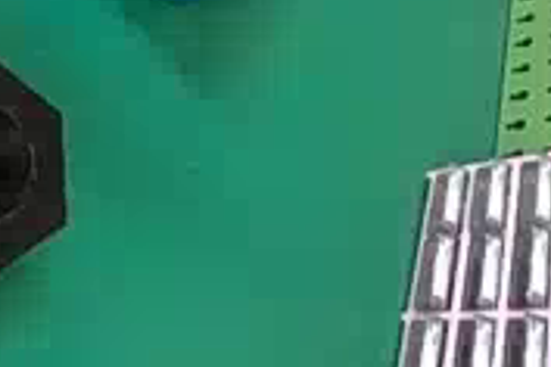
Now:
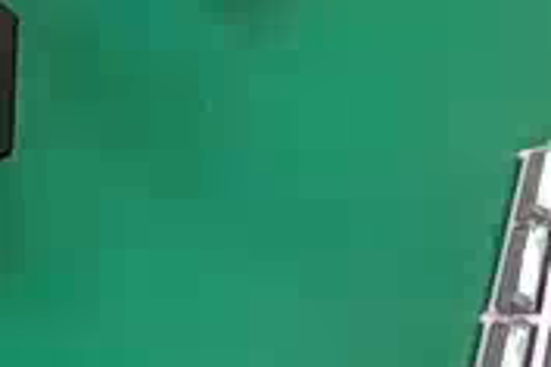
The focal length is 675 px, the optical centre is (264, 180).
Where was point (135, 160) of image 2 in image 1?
[135, 212]
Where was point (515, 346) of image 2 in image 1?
[431, 339]
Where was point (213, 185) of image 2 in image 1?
[194, 226]
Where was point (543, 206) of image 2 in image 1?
[449, 221]
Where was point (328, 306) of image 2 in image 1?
[285, 318]
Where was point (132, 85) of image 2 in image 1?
[130, 150]
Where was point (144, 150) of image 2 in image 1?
[142, 204]
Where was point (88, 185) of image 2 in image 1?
[102, 236]
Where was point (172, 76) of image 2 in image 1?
[159, 139]
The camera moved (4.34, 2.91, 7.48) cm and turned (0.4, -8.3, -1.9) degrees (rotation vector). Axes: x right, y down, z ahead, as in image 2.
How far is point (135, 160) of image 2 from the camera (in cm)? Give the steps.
Match in image 1: (135, 212)
Lens distortion: small
With the camera's turn undone = (135, 212) rotated by (-0.4, 8.3, 1.9) degrees = (233, 214)
Disparity in x = 233 - 135 = 98 px
Pixels from centre = 233 - 264 = -31 px
Depth = (focal length * move right - pixels from centre * move ahead) / disparity = (675 * 4.34 - (-31) * 7.48) / 98 = (2929.5 - (-231.88)) / 98 = 3161.38 / 98 = 32.3 cm
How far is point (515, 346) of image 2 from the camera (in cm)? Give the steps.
Match in image 1: (431, 339)
Lens distortion: small
With the camera's turn undone = (431, 339) rotated by (-0.4, 8.3, 1.9) degrees = (534, 359)
Disparity in x = 534 - 515 = 19 px
Pixels from centre = 534 - 264 = 270 px
Depth = (focal length * move right - pixels from centre * move ahead) / disparity = (675 * 4.34 - 270 * 7.48) / 19 = (2929.5 - 2019.6) / 19 = 909.9 / 19 = 47.9 cm
